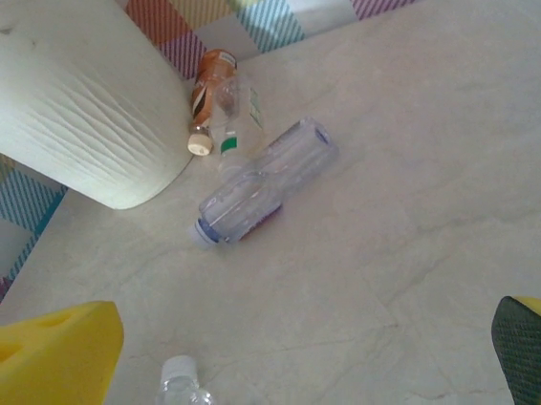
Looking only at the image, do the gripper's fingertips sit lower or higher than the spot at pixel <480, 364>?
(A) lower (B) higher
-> B
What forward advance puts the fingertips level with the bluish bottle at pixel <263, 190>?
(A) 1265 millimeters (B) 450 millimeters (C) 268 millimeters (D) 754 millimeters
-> C
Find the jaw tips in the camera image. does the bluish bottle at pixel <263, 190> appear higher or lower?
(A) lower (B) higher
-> B
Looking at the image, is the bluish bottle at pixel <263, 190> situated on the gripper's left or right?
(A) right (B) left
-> B
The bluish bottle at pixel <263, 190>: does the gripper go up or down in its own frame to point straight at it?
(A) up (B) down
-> B
